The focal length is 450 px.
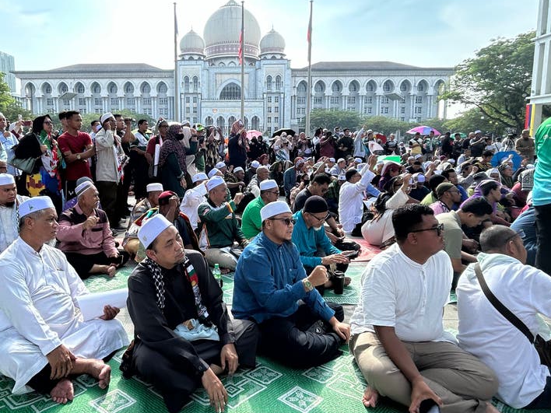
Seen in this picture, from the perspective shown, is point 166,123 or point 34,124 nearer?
point 34,124

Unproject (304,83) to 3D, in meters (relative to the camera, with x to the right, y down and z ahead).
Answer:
(4.79, -21.99, 79.51)

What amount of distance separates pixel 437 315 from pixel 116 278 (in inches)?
139

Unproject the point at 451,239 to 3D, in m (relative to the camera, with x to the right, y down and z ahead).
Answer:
(1.65, 0.30, 4.57)

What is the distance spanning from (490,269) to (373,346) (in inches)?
31.5

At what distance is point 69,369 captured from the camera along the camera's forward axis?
267 cm

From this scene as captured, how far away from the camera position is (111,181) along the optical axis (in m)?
6.87

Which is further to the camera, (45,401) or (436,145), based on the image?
(436,145)

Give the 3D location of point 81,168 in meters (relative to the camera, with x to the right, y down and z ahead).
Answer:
(-2.98, -0.59, 6.48)

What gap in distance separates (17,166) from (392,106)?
81699 millimetres

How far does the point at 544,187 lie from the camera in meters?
4.08

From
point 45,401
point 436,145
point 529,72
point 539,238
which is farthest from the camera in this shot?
point 529,72

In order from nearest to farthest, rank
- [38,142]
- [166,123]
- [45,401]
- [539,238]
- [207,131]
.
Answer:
1. [45,401]
2. [539,238]
3. [38,142]
4. [166,123]
5. [207,131]

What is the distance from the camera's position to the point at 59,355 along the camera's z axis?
2.60 metres

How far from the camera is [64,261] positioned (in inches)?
128

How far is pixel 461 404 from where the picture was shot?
2.59 metres

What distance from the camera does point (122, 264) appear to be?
5.43 metres

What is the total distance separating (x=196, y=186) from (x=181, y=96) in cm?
7072

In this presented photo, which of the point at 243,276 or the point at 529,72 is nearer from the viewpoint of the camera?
the point at 243,276

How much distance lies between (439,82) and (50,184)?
83.0 metres

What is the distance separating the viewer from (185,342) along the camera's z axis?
2.64 metres

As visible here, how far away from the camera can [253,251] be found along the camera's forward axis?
10.5 ft

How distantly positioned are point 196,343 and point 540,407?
2.02m
